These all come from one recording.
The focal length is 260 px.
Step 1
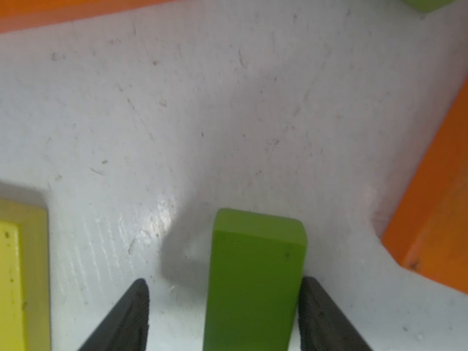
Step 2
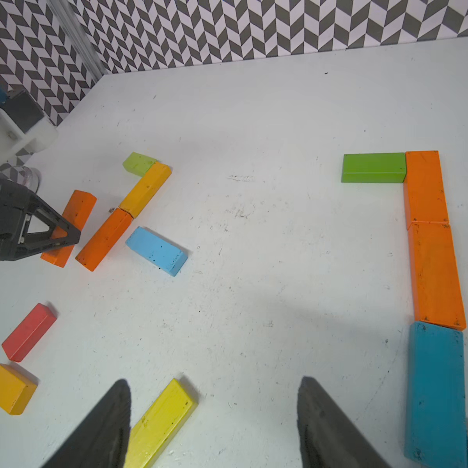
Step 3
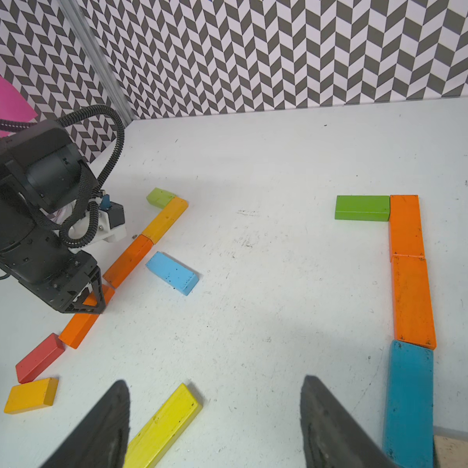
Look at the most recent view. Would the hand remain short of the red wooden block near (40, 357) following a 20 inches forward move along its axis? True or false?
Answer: False
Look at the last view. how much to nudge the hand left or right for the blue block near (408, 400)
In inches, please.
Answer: The TCP must translate sideways to align with the blue block near (408, 400), by 6.4 inches to the right.
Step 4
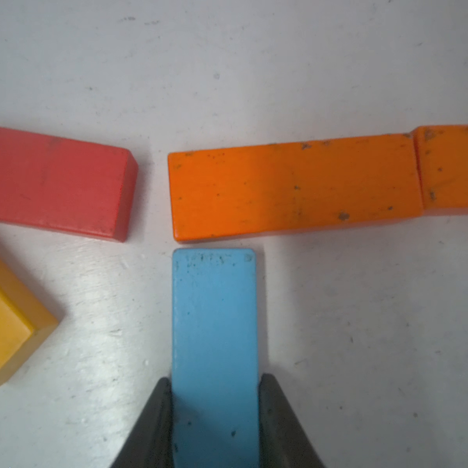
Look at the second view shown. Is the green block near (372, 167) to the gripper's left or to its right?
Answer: Relative to my fingers, the green block near (372, 167) is on my right.
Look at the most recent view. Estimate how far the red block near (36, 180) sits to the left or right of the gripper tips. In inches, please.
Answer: The side-to-side move that centers the gripper on the red block near (36, 180) is 2.4 inches to the left.
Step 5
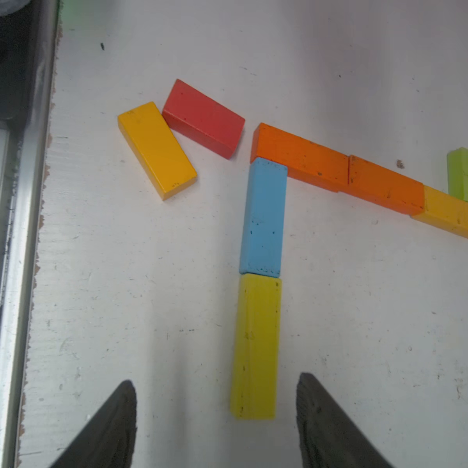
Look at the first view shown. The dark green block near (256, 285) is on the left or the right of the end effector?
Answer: With the gripper as reference, the dark green block near (256, 285) sits to the right.
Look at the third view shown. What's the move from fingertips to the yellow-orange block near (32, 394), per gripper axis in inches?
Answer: My fingers reach the yellow-orange block near (32, 394) once I move 8.2 inches to the left, 8.3 inches down and 5.7 inches forward.
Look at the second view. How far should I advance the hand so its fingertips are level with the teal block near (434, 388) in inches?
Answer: The gripper's remaining advance to be level with the teal block near (434, 388) is 2.3 inches.
